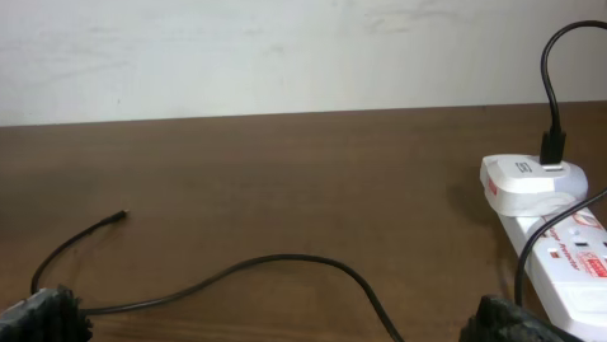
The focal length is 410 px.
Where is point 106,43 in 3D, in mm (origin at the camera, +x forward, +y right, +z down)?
(600, -299, -192)

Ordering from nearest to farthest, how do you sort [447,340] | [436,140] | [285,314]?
[447,340] < [285,314] < [436,140]

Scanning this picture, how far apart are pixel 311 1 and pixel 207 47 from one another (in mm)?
164

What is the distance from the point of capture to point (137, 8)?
572 mm

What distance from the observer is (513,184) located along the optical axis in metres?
0.334

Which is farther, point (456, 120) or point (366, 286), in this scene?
point (456, 120)

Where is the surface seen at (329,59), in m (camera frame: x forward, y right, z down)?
(0.594, 0.037, -0.161)

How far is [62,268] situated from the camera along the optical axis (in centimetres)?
36.3

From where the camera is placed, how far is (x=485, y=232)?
37.4cm

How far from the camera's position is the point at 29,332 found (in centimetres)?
7.4

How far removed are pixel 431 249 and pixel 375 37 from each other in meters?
0.332

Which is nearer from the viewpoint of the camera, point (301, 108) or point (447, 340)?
point (447, 340)

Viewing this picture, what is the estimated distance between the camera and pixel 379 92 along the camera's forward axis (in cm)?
61.3

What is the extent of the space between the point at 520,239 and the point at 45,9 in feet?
2.209

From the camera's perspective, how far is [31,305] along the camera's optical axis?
0.257 feet

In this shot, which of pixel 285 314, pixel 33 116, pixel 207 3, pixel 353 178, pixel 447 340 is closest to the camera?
pixel 447 340

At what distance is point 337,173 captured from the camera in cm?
47.7

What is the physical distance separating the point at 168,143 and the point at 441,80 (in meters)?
0.400

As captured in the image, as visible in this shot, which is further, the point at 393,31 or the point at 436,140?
the point at 393,31

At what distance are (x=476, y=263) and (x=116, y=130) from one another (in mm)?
540

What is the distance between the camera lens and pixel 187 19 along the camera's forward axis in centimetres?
57.6

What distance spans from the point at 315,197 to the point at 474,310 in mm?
187

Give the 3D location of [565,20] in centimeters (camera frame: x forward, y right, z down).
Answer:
(55.0, 34.2, -19.6)
